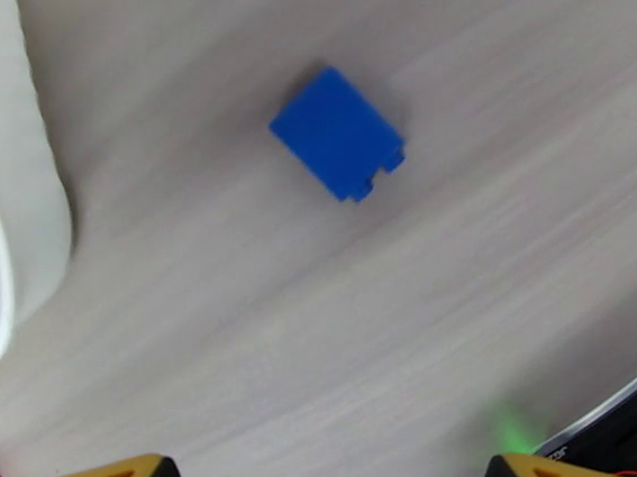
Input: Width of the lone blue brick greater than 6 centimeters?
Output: No.
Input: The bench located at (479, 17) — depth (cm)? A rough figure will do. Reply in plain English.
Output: About 16 centimeters from the camera.
